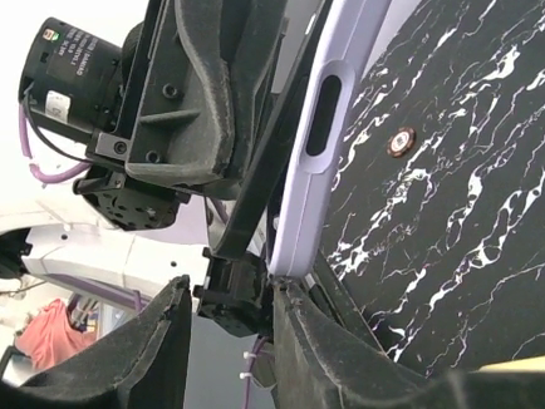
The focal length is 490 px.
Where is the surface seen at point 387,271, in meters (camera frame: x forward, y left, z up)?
(0.530, -0.121, -0.072)

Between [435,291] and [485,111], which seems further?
[485,111]

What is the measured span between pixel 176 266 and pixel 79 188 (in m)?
0.187

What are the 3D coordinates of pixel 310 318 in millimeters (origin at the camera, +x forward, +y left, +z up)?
(107, -8, -25)

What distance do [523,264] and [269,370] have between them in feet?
1.087

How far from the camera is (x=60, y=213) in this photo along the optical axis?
410 millimetres

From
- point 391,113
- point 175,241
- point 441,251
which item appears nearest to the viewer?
point 441,251

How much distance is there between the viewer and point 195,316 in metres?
0.850

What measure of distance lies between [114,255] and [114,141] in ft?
1.061

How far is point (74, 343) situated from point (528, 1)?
1.300 metres

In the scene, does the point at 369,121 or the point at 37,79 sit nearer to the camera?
the point at 37,79

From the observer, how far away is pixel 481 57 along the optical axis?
22.31 inches

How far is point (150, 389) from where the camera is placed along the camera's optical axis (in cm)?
7.5

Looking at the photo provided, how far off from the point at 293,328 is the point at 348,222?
20.89 inches

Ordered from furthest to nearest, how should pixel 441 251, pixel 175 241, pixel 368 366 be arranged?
1. pixel 175 241
2. pixel 441 251
3. pixel 368 366

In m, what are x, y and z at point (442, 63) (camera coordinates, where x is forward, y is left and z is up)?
(0.616, -0.205, 0.170)

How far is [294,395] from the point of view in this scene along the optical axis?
0.093 m

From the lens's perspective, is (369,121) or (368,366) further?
(369,121)

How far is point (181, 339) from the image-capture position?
0.114 meters

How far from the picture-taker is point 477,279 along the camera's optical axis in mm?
439

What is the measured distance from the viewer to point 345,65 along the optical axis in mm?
111

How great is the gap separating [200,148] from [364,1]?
74 mm

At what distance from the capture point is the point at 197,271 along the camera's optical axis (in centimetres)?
52.2
